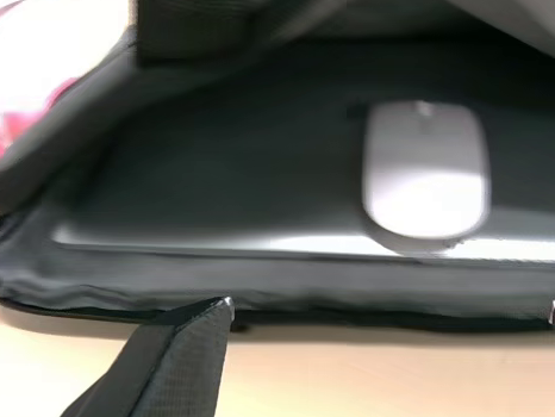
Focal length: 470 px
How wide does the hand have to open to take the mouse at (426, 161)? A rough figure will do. Approximately 0.05 m.
